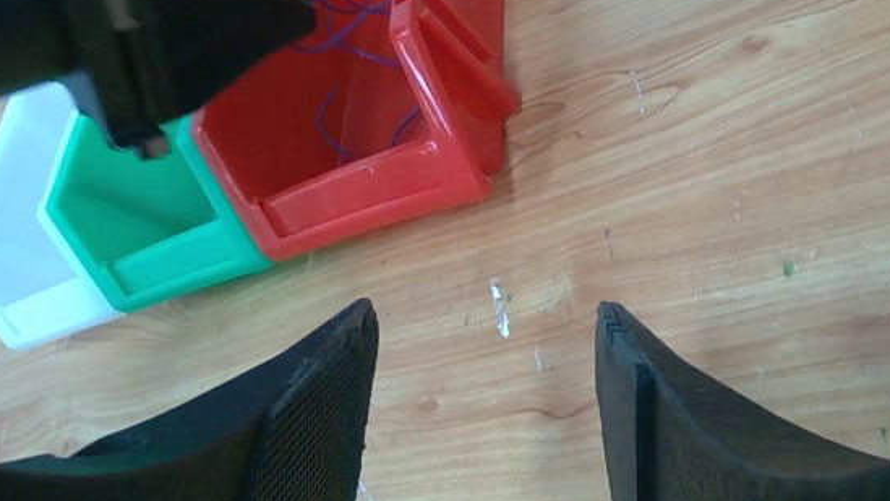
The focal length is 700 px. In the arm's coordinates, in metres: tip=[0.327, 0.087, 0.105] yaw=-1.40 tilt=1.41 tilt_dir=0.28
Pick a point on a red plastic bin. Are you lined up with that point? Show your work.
Red plastic bin: pixel (313, 195)
Going straight down, the gripper lands at: (662, 419)
Error right in the picture ≈ -0.124 m
Error up in the picture ≈ 0.099 m
Picture right, in the arm's axes = (cos(yaw), sin(yaw)) = (cos(-1.40), sin(-1.40)) = (0.170, -0.985)
Picture up, in the arm's axes = (-sin(yaw), cos(yaw)) = (0.985, 0.170)
Move = error right × picture right + error up × picture up = -0.124 × (0.170, -0.985) + 0.099 × (0.985, 0.170) = (0.076, 0.139) m
Target = tip + move = (0.327, 0.087) + (0.076, 0.139) = (0.403, 0.226) m
Length of the move = √(0.076² + 0.139²) = 0.158 m
Lined up (within 0.02 m)? 0.158 ≥ 0.02, so no
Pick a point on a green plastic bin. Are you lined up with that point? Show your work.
Green plastic bin: pixel (156, 247)
Going straight down, the gripper lands at: (662, 419)
Error right in the picture ≈ -0.237 m
Error up in the picture ≈ 0.106 m
Picture right, in the arm's axes = (cos(yaw), sin(yaw)) = (cos(-1.40), sin(-1.40)) = (0.170, -0.985)
Picture up, in the arm's axes = (-sin(yaw), cos(yaw)) = (0.985, 0.170)
Move = error right × picture right + error up × picture up = -0.237 × (0.170, -0.985) + 0.106 × (0.985, 0.170) = (0.064, 0.251) m
Target = tip + move = (0.327, 0.087) + (0.064, 0.251) = (0.391, 0.338) m
Length of the move = √(0.064² + 0.251²) = 0.259 m
Lined up (within 0.02 m)? 0.259 ≥ 0.02, so no
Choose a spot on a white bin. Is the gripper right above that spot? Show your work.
White bin: pixel (18, 258)
Going straight down, the gripper lands at: (662, 419)
Error right in the picture ≈ -0.420 m
Error up in the picture ≈ 0.150 m
Picture right, in the arm's axes = (cos(yaw), sin(yaw)) = (cos(-1.40), sin(-1.40)) = (0.170, -0.985)
Picture up, in the arm's axes = (-sin(yaw), cos(yaw)) = (0.985, 0.170)
Move = error right × picture right + error up × picture up = -0.420 × (0.170, -0.985) + 0.150 × (0.985, 0.170) = (0.076, 0.439) m
Target = tip + move = (0.327, 0.087) + (0.076, 0.439) = (0.403, 0.526) m
Length of the move = √(0.076² + 0.439²) = 0.446 m
Lined up (within 0.02 m)? 0.446 ≥ 0.02, so no
